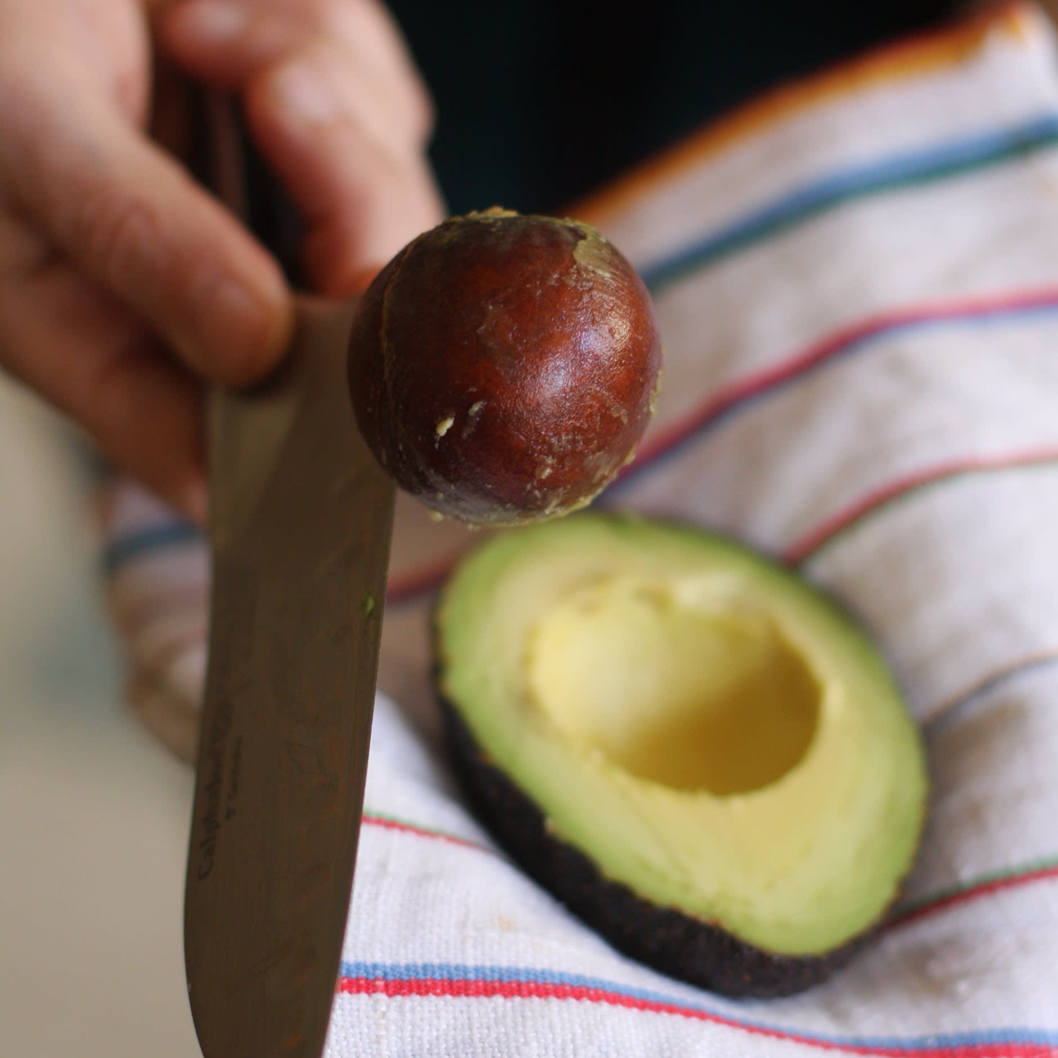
Question: i need the depth for the avocado half
a: 10.6 inches
b: 6.3 inches
Answer: a: 10.6 inches

Question: What would you say the width of the avocado half is?
a: 2.5 inches
b: 12.2 inches
c: 7.2 inches
d: 4.2 inches
Answer: a: 2.5 inches

Question: Do you know how wide the brown seed is?
a: 10.0 inches
b: 5.3 inches
c: 2.8 inches
d: 1.5 inches
Answer: d: 1.5 inches

